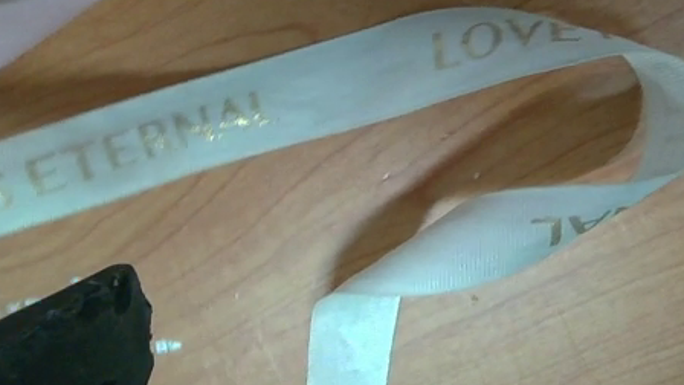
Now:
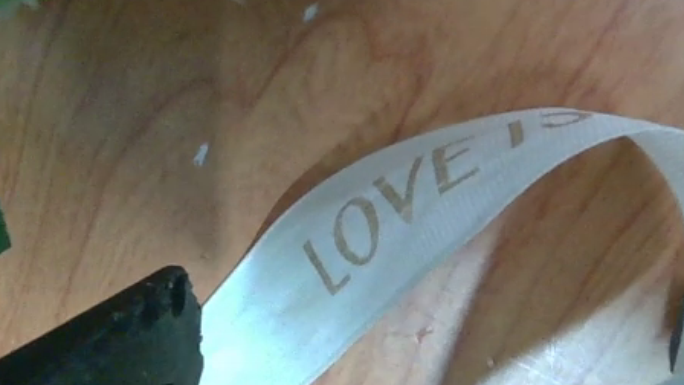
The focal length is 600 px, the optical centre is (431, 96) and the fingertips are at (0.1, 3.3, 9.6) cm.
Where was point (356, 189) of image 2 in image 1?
[491, 18]
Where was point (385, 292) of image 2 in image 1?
[476, 81]
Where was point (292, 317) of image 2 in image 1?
[391, 75]
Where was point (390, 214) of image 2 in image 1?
[512, 38]
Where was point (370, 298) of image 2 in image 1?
[463, 81]
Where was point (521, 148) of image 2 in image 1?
[608, 40]
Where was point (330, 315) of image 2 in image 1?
[424, 82]
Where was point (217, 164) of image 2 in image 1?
out of view
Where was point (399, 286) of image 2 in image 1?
[488, 80]
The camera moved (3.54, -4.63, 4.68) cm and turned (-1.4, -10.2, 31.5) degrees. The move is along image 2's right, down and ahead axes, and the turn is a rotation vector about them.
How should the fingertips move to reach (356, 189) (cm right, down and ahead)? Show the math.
Match in image 1: (491, 18)
Lens distortion: small
Without the rotation = (491, 18) rotated by (1.4, 10.2, -31.5) degrees = (541, -48)
Shift in y = -48 - 189 = -237 px
Pixels from centre = -48 - 96 = -144 px
Depth = (focal length · move down - pixels from centre · move ahead) / shift = (600 · (-4.63) - (-144) · 4.68) / (-237) = (-2778 - (-673.92)) / (-237) = -2104.08 / (-237) = 8.9 cm
Right of the camera = (x - centre x) · depth / focal length = (356 - 431) · 8.9 / 600 = -1.1 cm
Down from the camera = (y - centre y) · depth / focal length = (189 - 96) · 8.9 / 600 = 1.4 cm
Offset = (right, down, depth) - fingertips = (-1.1, 1.4, 8.9) - (0.1, 3.3, 9.6) = (-1.2, -1.9, -0.7) cm
Is that point where the fingertips would close? no
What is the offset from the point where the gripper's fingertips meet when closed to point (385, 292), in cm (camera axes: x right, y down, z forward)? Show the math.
Match in image 1: (476, 81)
Lens distortion: small
Without the rotation = (476, 81) rotated by (1.4, 10.2, -31.5) degrees = (562, 15)
Shift in y = 15 - 292 = -277 px
Pixels from centre = 15 - 96 = -81 px
Depth = (focal length · move down - pixels from centre · move ahead) / shift = (600 · (-4.63) - (-81) · 4.68) / (-277) = (-2778 - (-379.08)) / (-277) = -2398.92 / (-277) = 8.7 cm
Right of the camera = (x - centre x) · depth / focal length = (385 - 431) · 8.7 / 600 = -0.7 cm
Down from the camera = (y - centre y) · depth / focal length = (292 - 96) · 8.7 / 600 = 2.8 cm
Offset = (right, down, depth) - fingertips = (-0.7, 2.8, 8.7) - (0.1, 3.3, 9.6) = (-0.8, -0.5, -0.9) cm
Is that point where the fingertips would close? yes
